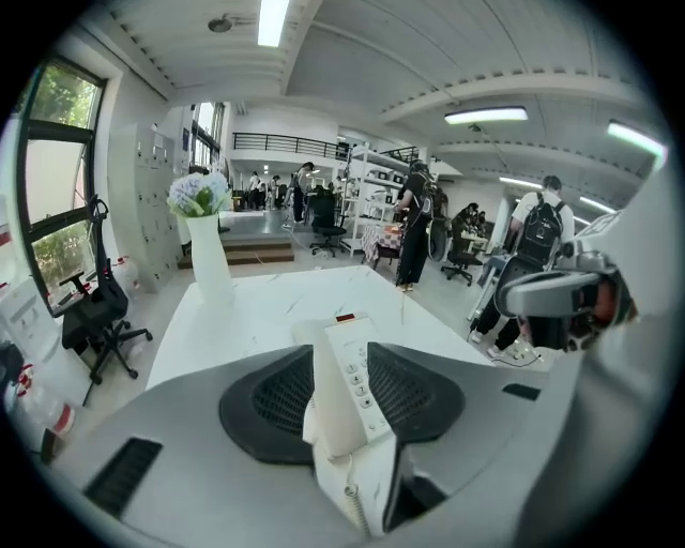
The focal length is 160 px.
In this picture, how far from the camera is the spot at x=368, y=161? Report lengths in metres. 2.75 m
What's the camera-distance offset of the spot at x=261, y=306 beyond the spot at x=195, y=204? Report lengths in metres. 0.16 m
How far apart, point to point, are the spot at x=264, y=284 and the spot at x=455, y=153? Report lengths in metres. 5.32 m
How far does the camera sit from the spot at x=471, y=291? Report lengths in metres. 2.29 m
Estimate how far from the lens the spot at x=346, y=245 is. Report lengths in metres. 3.23 m
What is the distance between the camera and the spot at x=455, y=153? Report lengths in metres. 3.20 m
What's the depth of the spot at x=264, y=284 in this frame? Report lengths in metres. 0.51 m
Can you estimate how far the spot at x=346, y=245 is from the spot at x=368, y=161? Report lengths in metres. 1.74 m
